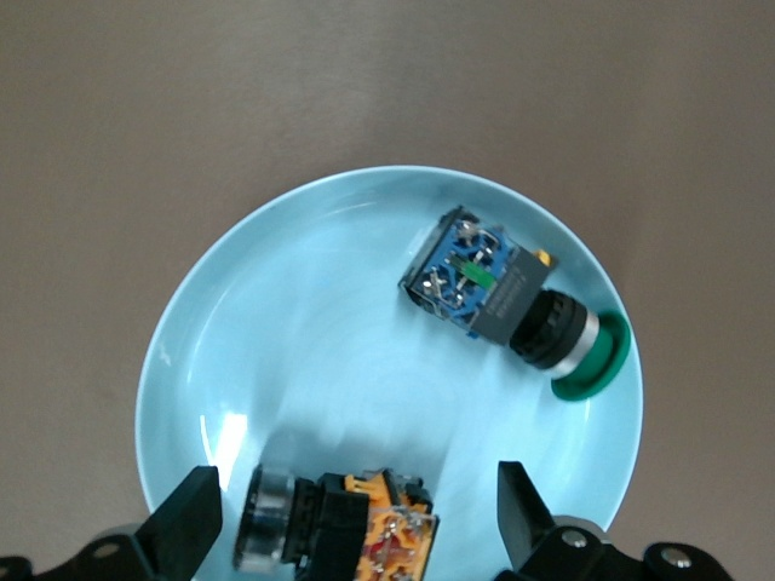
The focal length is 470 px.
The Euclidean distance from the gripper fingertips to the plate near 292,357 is 4.9 centimetres.
